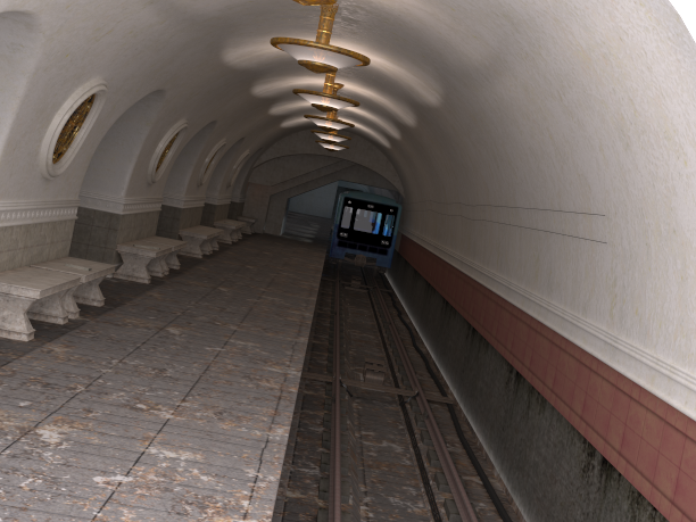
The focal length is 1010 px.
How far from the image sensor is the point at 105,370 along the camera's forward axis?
912cm

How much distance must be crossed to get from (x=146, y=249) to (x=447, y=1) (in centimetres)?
811

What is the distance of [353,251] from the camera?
34.8 meters

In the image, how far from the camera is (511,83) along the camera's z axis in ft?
32.2

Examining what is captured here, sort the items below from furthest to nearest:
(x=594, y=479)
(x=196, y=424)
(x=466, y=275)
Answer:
(x=466, y=275) → (x=594, y=479) → (x=196, y=424)

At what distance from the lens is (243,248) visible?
2695 centimetres

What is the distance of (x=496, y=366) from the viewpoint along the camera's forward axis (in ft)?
44.6

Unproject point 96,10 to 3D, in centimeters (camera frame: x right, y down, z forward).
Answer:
(-224, -223, 907)

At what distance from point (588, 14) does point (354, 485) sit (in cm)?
608

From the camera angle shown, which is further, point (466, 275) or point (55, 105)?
point (466, 275)

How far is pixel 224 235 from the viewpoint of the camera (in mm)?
27714

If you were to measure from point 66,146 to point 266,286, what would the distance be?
25.1ft

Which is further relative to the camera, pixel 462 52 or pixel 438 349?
pixel 438 349

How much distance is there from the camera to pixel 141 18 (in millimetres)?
10191

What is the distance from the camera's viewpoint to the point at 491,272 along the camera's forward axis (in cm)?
1457

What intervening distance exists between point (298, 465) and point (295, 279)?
1022 centimetres

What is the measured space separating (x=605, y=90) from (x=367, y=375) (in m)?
10.3

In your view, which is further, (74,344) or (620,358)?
(74,344)

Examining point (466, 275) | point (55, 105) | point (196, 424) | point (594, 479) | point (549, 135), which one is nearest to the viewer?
point (196, 424)

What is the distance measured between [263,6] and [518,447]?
19.1ft

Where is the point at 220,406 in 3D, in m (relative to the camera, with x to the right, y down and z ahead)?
(-1.05, 1.20, 8.53)

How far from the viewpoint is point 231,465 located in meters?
6.89

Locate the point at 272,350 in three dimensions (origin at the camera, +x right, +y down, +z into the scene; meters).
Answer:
(-0.86, 1.03, 11.74)
